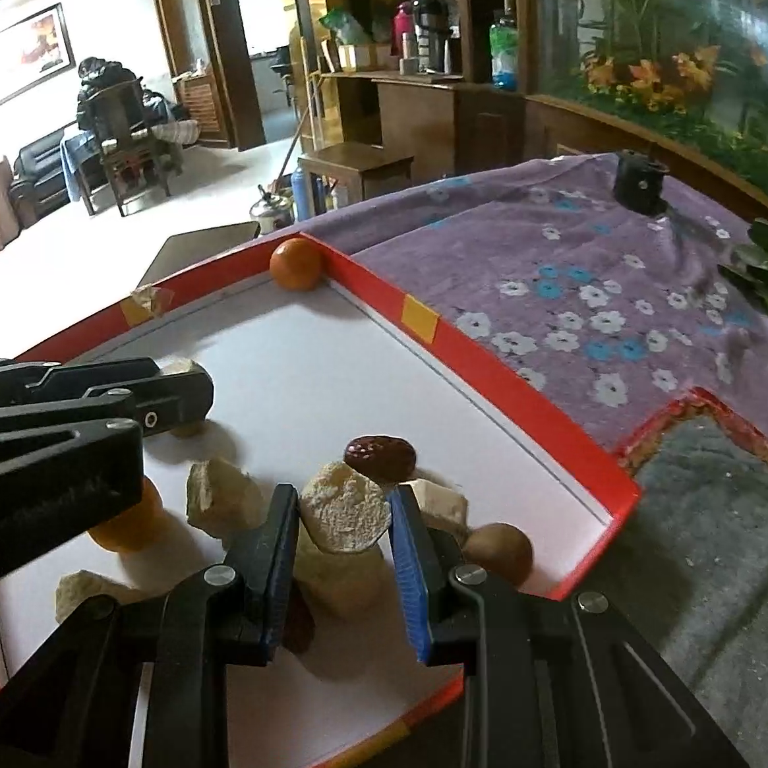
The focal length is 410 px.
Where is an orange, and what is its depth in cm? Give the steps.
Position in the image: (297, 258)
Opposite edges: (269, 264), (322, 264)
Size in the image = 322 - 269 = 53 px
Actual size ~ 3.4 cm
Depth = focal length * actual size / size in the image = 410 * 3.4 / 53 = 26.3 cm
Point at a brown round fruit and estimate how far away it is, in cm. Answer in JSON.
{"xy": [498, 547], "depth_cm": 11.7}
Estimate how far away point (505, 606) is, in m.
0.065
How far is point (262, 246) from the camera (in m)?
0.263
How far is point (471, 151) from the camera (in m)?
1.218
